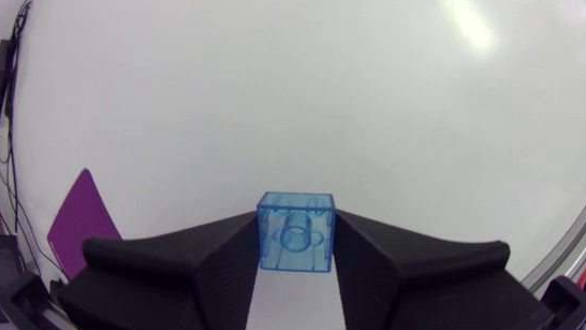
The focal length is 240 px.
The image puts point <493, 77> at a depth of 0.12 m.
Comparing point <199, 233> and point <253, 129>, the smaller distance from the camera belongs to point <199, 233>.
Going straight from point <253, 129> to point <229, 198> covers 0.05 m.
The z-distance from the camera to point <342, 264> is 0.08 m.
